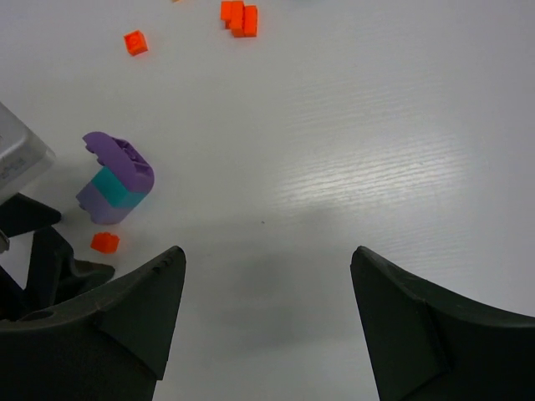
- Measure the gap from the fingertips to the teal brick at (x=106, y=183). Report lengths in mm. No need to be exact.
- The teal brick at (x=106, y=183) lies roughly 185 mm from the fingertips.
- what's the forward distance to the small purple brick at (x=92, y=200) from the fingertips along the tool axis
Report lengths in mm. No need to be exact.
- Only counting the approach direction, the small purple brick at (x=92, y=200) is forward of the fingertip plane by 102 mm.
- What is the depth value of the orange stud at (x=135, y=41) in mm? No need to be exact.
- By my estimate, the orange stud at (x=135, y=41) is 294 mm from the camera.
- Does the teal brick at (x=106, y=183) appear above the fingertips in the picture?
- Yes.
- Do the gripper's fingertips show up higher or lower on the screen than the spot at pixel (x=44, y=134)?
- The gripper's fingertips are lower in the image.
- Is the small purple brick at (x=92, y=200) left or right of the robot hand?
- To grasp the small purple brick at (x=92, y=200), the jaws have to slide left.
